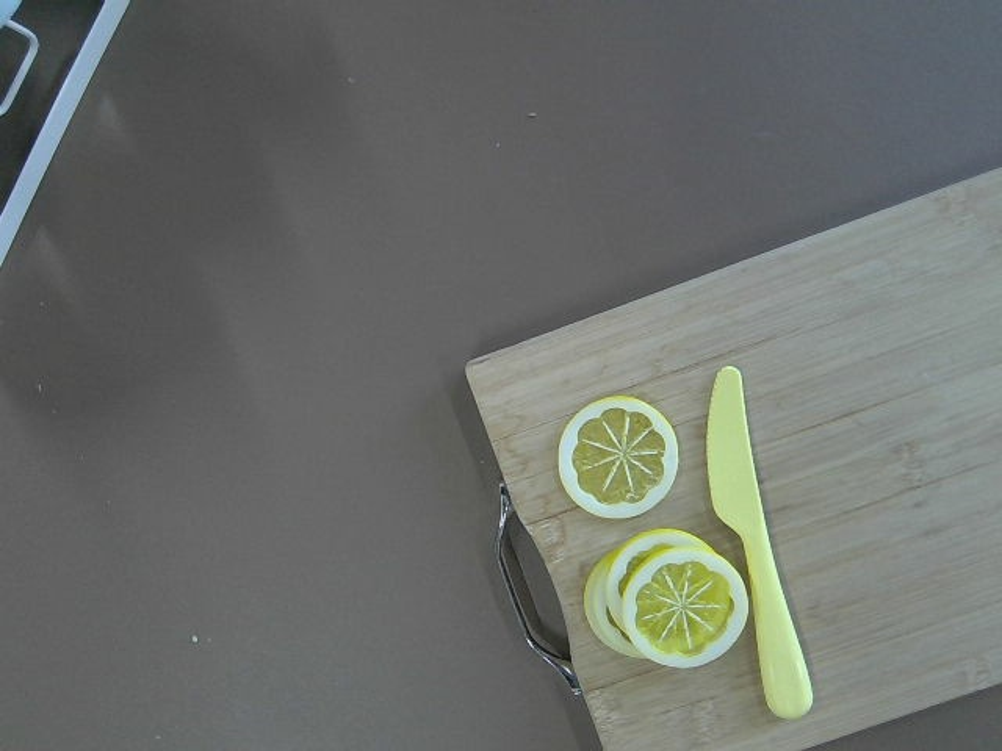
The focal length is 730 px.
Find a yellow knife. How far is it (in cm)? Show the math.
Location: (728, 441)
Edge pixels: (714, 384), (789, 718)
Span in the image = √((789 − 714)² + (718 − 384)²) = 342 px
Physical span ≈ 16.5 cm
Depth = focal length × physical span ÷ span in the image = 730 × 16.5 ÷ 342 = 35.2 cm
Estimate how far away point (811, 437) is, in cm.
35.0
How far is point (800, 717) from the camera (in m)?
0.36
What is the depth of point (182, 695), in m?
0.38
